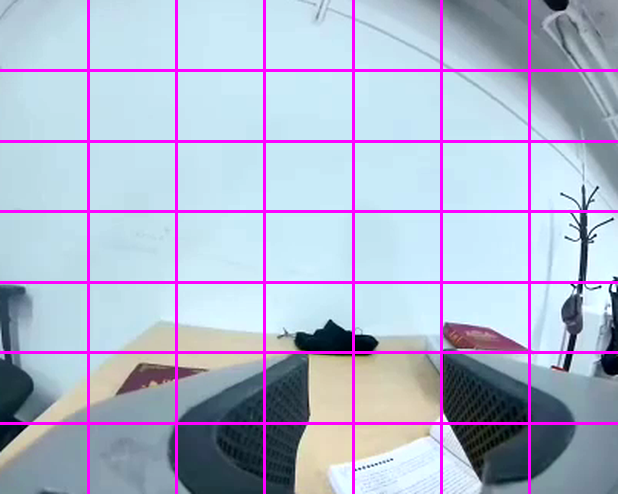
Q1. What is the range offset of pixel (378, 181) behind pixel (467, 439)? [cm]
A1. 76.1 cm

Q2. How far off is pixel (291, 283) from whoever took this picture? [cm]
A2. 77.2 cm

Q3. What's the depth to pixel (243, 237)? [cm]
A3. 74.8 cm

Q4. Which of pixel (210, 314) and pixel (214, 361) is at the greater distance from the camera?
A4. pixel (210, 314)

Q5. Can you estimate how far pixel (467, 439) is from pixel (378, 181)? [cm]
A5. 85.0 cm

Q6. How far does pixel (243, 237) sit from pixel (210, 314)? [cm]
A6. 26.3 cm

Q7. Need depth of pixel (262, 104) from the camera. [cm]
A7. 75.0 cm

